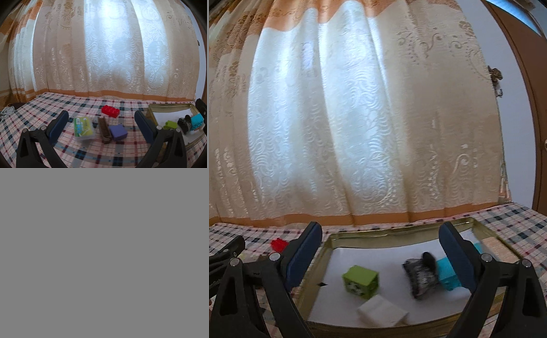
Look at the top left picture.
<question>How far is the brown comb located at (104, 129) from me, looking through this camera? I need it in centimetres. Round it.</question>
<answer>19 cm</answer>
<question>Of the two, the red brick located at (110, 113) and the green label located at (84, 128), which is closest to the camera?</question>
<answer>the green label</answer>
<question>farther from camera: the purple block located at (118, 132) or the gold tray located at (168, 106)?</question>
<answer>the gold tray</answer>
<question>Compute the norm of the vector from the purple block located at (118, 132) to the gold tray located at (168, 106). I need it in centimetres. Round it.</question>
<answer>23 cm</answer>
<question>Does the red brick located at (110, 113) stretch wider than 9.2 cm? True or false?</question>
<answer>false</answer>
